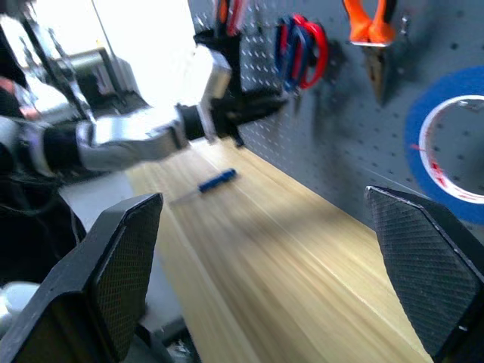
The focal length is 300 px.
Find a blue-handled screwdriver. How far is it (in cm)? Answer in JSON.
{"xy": [229, 174], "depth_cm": 63.9}
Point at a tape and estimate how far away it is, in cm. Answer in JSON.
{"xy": [463, 85], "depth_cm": 24.5}
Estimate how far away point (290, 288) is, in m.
0.373
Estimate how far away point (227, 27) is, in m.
0.478
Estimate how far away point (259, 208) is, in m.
0.526
